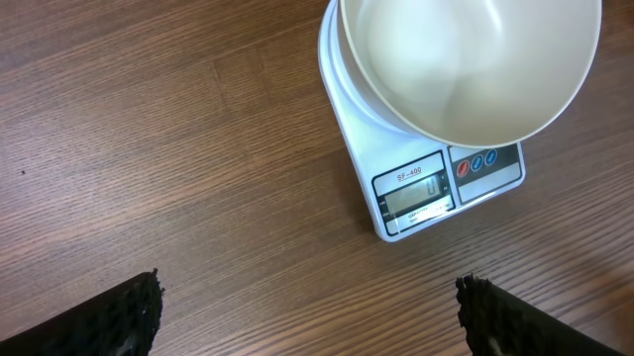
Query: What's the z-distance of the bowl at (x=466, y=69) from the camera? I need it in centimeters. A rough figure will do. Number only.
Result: 25
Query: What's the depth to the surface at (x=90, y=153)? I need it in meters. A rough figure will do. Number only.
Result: 0.24
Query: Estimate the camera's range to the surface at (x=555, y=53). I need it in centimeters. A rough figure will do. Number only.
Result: 21
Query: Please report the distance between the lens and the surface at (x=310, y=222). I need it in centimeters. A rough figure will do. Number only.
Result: 28
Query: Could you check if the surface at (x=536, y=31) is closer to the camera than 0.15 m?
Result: No
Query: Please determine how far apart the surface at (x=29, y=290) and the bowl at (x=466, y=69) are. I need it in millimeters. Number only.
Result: 377
